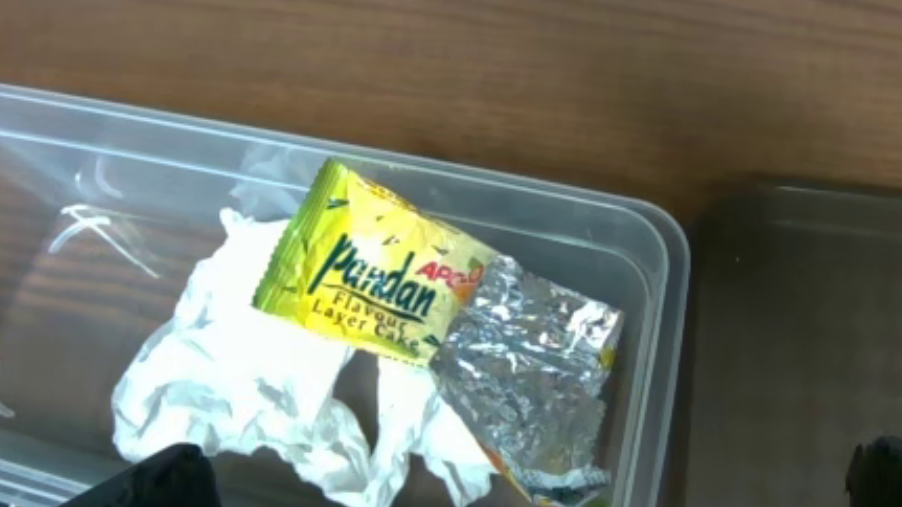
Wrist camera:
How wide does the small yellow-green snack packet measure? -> 6.4 centimetres
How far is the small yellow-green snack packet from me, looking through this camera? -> 24.1 centimetres
